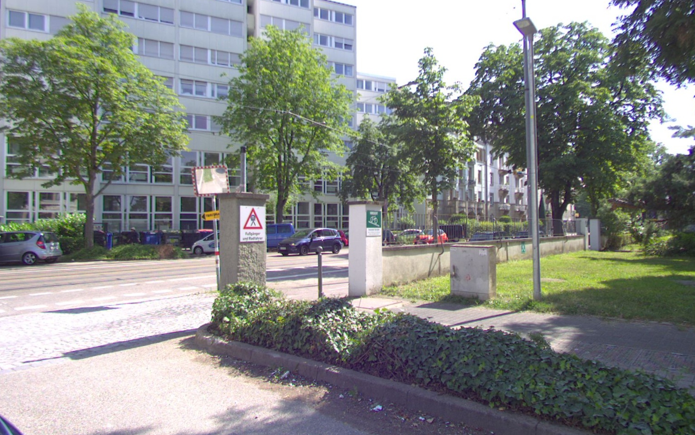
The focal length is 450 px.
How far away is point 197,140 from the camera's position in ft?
126

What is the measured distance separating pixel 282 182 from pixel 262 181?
7.33ft

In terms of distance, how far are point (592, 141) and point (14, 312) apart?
113 feet

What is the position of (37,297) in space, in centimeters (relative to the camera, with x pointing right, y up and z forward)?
(-740, -185, 1119)

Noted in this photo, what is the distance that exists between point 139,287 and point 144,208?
26.1m

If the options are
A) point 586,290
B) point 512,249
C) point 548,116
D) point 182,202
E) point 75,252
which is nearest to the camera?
point 586,290

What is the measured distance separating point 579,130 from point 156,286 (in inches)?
1052

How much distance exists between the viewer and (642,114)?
101 ft

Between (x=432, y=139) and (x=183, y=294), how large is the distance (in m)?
13.6

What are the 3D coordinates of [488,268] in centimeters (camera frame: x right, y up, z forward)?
(248, -87, 781)

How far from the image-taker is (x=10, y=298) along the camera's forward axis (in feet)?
36.0

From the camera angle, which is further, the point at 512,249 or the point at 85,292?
the point at 512,249

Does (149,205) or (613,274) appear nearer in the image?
(613,274)

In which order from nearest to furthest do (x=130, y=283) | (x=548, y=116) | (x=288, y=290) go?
(x=288, y=290)
(x=130, y=283)
(x=548, y=116)

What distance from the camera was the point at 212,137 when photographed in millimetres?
38681

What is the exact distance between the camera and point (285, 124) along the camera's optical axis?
102ft

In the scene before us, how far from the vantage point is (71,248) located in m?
27.7

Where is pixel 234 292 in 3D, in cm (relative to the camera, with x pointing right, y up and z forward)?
(-275, -178, 1120)

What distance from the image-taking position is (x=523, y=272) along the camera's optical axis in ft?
39.2

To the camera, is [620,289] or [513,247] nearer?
[620,289]

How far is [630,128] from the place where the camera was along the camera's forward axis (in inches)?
1159

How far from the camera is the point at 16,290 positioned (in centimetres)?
1242

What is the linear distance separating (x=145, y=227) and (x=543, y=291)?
35072 millimetres
